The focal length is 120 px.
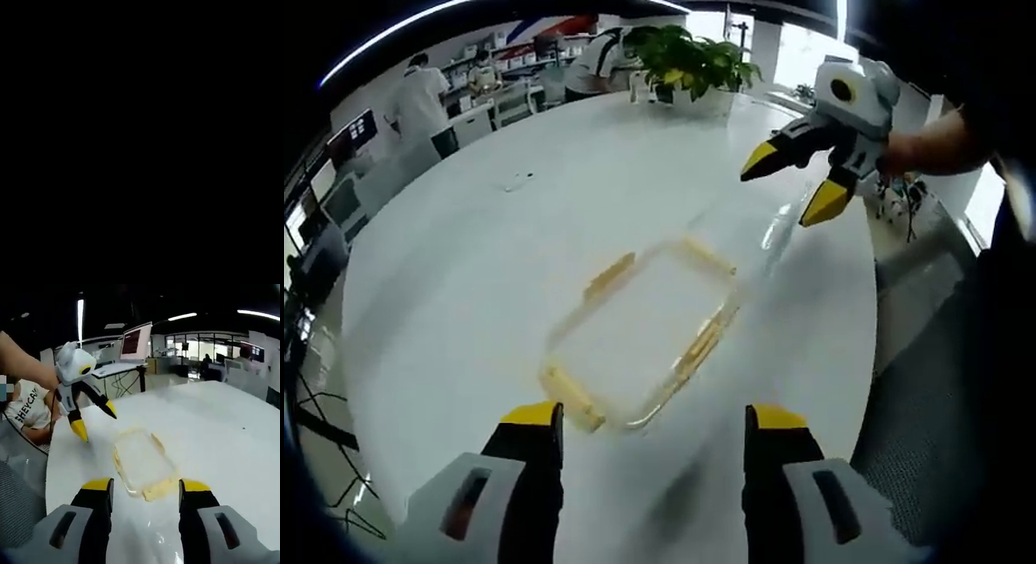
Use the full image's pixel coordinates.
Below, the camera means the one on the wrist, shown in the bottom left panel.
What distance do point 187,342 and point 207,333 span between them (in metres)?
0.986

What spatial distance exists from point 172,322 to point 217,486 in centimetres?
578.5

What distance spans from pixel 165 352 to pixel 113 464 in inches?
223.45

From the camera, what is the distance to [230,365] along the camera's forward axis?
1.621m

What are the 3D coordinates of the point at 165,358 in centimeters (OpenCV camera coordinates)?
(106.6, -270.8, 455.1)

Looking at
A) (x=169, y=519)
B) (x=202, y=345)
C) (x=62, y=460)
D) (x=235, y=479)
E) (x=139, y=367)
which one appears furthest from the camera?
(x=202, y=345)

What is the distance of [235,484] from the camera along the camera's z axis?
0.568 feet

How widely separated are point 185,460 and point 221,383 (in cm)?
94.8

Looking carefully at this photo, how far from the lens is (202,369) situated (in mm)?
3787

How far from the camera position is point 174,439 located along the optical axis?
0.317 meters

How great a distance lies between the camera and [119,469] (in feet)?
0.793

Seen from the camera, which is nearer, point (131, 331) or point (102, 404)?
point (102, 404)

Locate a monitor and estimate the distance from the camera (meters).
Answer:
[138, 343], 0.594 meters

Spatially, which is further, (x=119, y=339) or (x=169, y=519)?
(x=119, y=339)

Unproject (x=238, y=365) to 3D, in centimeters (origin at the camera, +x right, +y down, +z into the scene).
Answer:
(167.2, -101.8, 143.1)

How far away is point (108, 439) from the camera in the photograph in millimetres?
337

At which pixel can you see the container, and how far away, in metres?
(141,459), 0.267 metres

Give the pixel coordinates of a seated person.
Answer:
(27, 415)

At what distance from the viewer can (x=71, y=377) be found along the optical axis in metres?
0.202

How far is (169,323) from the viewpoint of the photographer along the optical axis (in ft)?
12.663
